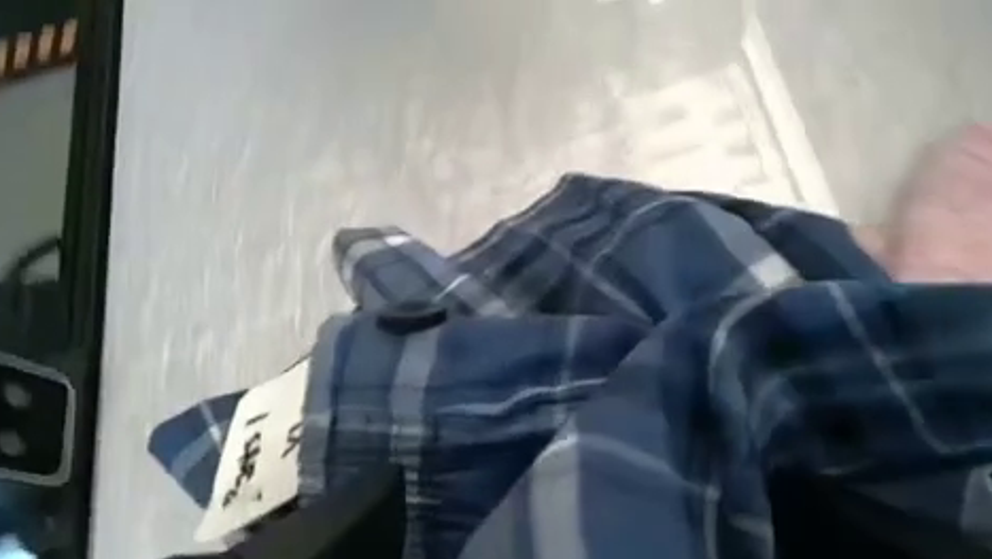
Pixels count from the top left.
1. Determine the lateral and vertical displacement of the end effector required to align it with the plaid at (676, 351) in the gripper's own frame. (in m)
right by 0.009 m and up by 0.027 m
